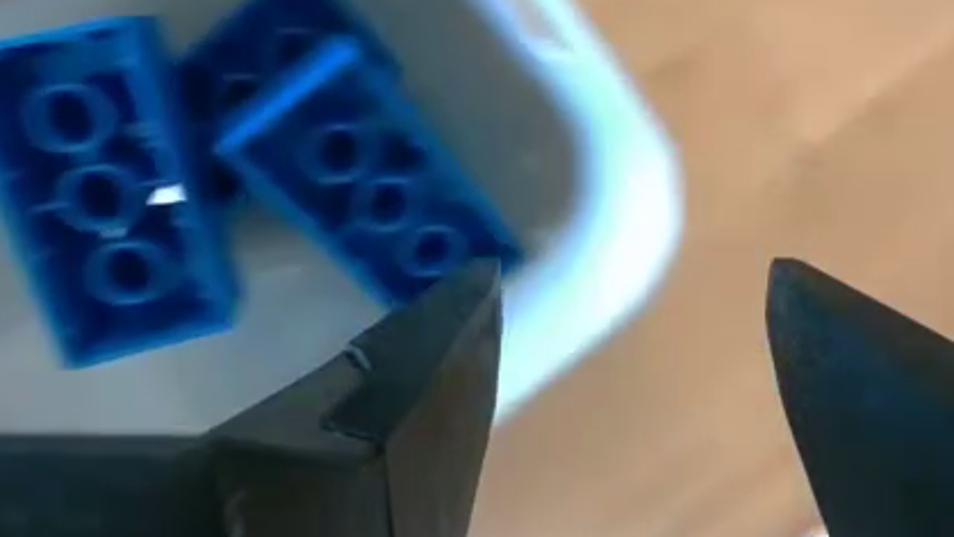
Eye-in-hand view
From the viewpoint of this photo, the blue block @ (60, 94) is 0.140 metres away.
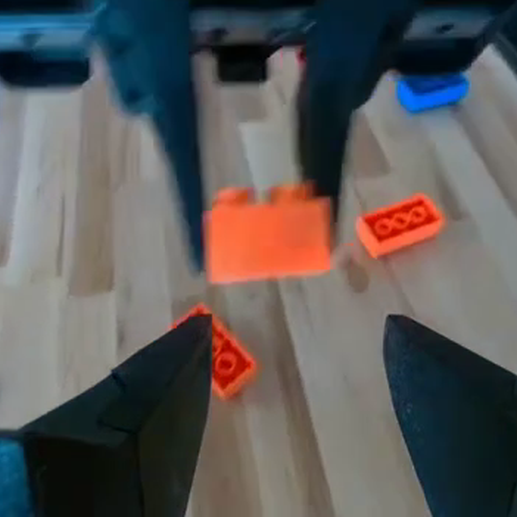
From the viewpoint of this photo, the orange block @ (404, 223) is 0.398 metres away.
